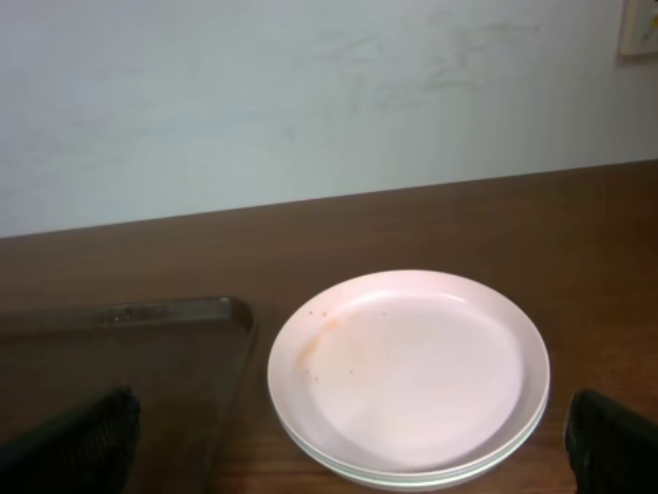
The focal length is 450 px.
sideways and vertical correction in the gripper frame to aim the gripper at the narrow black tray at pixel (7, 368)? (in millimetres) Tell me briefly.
Move the gripper 301 millimetres left and 187 millimetres down.
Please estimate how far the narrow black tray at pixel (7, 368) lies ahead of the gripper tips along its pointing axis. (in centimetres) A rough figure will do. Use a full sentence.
To be level with the narrow black tray at pixel (7, 368), the gripper must still advance 23 centimetres.
